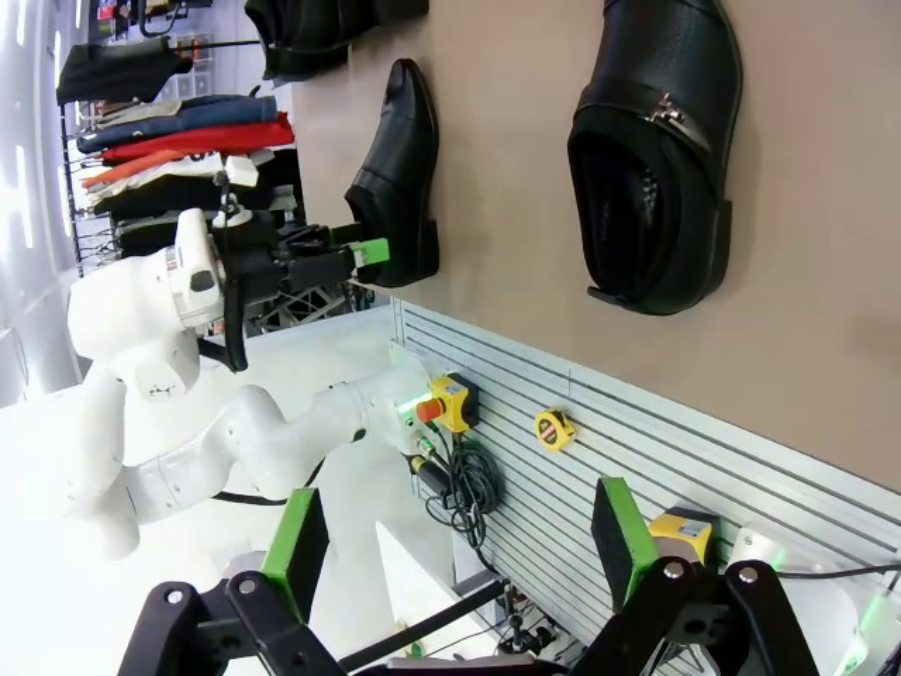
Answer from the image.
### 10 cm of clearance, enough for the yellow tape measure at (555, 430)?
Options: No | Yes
Yes

